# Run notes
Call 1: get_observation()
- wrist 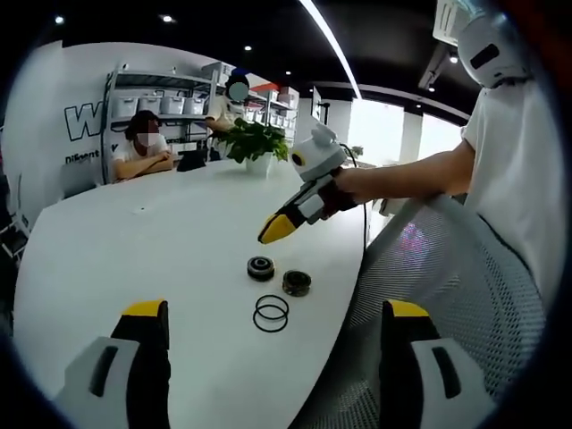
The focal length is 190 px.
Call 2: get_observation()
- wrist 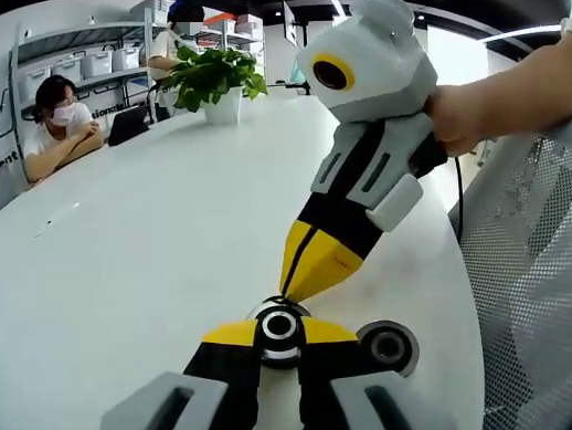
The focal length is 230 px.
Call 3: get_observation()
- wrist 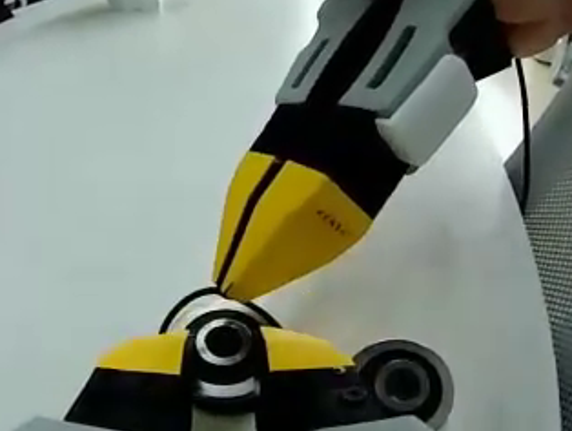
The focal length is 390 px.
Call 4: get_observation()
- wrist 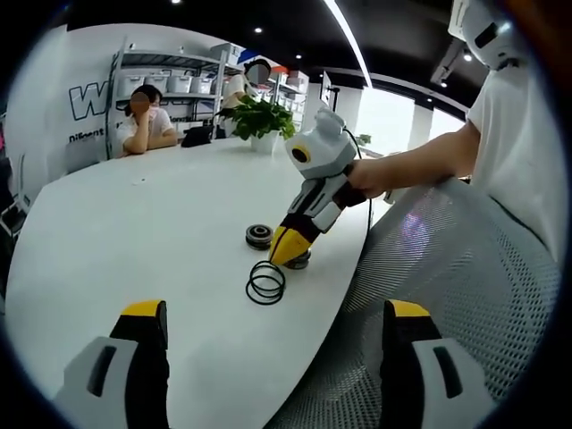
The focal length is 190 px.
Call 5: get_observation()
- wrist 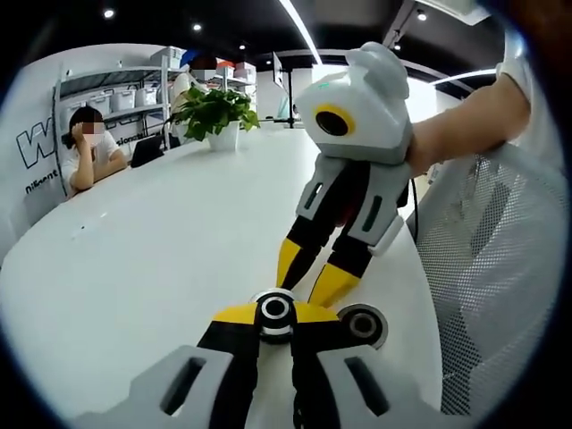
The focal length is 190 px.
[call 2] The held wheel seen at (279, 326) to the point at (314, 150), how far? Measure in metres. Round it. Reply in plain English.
The actual distance between the held wheel seen at (279, 326) and the point at (314, 150) is close to 0.4 meters.
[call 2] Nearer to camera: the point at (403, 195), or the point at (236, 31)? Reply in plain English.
In the depth comparison of the point at (403, 195) and the point at (236, 31), the closer one is the point at (403, 195).
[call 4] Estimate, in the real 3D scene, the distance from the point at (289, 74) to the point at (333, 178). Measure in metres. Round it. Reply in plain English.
From the point at (289, 74) to the point at (333, 178) it is 5.4 meters.
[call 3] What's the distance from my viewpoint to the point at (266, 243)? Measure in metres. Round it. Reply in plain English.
From the lens, the point at (266, 243) is about 0.1 meters away.
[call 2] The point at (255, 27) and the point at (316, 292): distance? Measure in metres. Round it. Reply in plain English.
The segment joining the point at (255, 27) and the point at (316, 292) has a length of 5.1 meters.
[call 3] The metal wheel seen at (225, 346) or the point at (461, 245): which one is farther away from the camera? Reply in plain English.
Seen from the camera, of the metal wheel seen at (225, 346) and the point at (461, 245) the further one is the point at (461, 245).
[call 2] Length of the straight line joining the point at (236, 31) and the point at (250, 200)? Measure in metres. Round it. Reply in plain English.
The Euclidean distance from the point at (236, 31) to the point at (250, 200) measures 4.6 meters.
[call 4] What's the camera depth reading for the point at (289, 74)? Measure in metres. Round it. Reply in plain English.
The camera is separated from the point at (289, 74) by 4.0 meters.
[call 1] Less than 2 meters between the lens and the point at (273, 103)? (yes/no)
No
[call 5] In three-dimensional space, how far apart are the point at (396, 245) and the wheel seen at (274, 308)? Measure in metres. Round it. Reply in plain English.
Going straight from the point at (396, 245) to the wheel seen at (274, 308) covers 0.2 meters.
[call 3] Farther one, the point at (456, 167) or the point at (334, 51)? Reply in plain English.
From the camera's viewpoint, the farther of the point at (456, 167) and the point at (334, 51) is the point at (456, 167).
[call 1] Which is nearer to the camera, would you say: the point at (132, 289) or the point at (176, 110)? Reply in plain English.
Between the point at (132, 289) and the point at (176, 110), the one that comes first in depth is the point at (132, 289).
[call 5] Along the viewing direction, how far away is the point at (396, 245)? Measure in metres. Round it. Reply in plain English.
In camera coordinates, the point at (396, 245) has a depth of 0.2 meters.
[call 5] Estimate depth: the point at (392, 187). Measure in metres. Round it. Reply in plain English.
Judging by eye, the point at (392, 187) is 0.1 meters from the camera.
